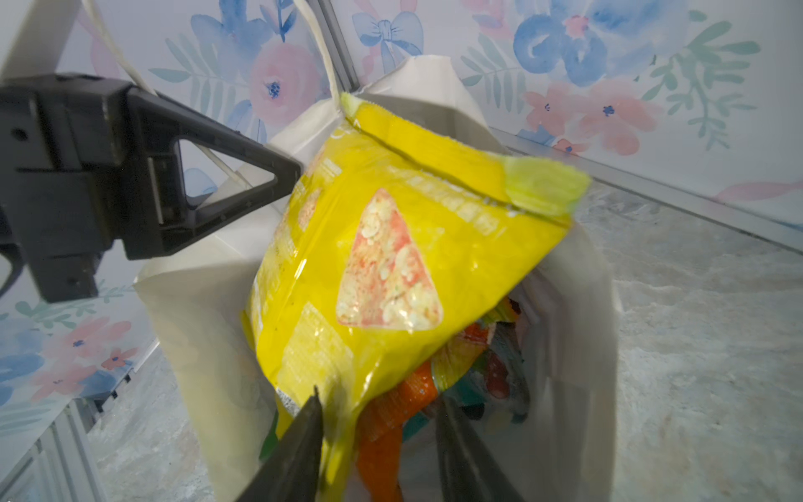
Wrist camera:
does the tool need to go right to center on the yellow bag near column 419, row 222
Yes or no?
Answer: yes
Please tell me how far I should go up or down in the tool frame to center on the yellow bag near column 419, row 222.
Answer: Up by 0.058 m.
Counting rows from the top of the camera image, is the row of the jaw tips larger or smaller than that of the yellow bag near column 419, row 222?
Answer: Larger.
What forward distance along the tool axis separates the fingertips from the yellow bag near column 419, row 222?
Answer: 0.015 m.
